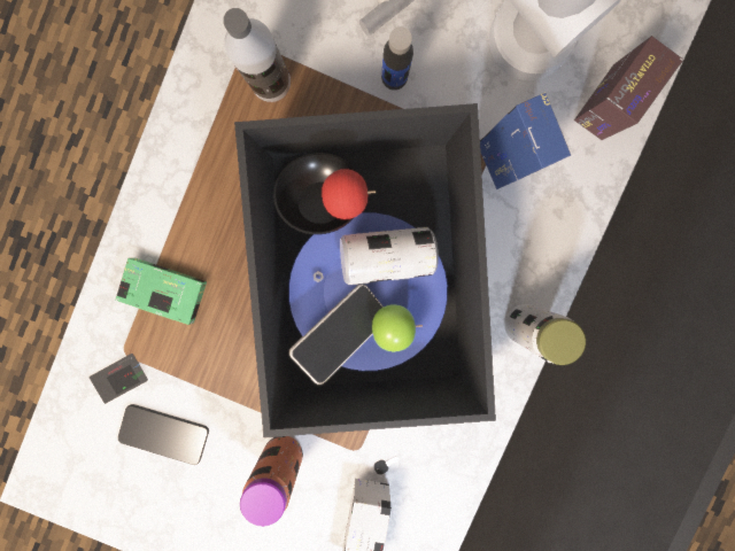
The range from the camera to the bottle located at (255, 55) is 0.549 m.
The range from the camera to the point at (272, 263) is 0.635 m.
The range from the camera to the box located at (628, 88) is 0.598 m.
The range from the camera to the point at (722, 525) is 1.670 m.
